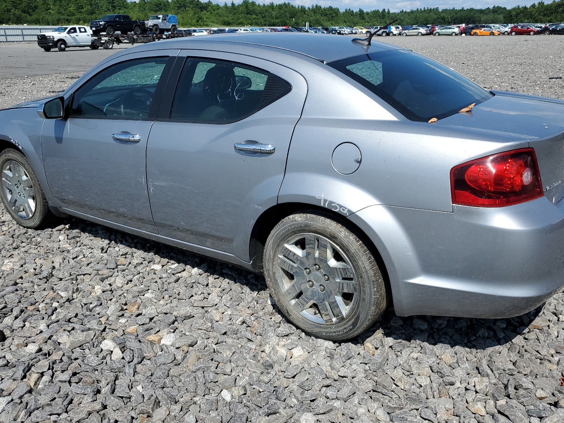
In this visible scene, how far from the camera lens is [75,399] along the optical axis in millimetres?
2796

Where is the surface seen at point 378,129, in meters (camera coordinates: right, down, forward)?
(0.50, -0.43, 2.73)

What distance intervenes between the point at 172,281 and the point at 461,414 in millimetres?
2262

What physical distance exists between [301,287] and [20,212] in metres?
3.21

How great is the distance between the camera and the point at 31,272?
4.22 metres

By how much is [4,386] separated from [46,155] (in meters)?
2.08

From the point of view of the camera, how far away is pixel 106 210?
4117mm

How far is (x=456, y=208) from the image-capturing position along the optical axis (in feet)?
8.24

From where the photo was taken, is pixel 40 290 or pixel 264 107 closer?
pixel 264 107

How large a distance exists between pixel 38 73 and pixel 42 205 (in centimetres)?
1646

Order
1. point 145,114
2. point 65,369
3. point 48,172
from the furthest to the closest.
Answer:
point 48,172, point 145,114, point 65,369

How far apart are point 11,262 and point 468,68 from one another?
1746cm

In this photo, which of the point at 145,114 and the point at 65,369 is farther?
the point at 145,114

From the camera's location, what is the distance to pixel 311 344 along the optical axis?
324cm

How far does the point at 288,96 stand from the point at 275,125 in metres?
0.19

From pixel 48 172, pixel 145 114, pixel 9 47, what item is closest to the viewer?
pixel 145 114

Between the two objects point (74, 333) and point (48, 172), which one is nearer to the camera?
point (74, 333)

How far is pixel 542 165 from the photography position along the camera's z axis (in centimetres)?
259

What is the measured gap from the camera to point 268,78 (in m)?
3.22

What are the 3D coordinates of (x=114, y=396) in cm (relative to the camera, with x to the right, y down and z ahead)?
(-88, 97, 282)

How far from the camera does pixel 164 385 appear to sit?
9.51 ft

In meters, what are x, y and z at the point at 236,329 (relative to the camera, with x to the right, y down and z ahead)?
(-0.29, 0.76, 3.41)

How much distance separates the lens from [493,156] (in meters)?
2.46
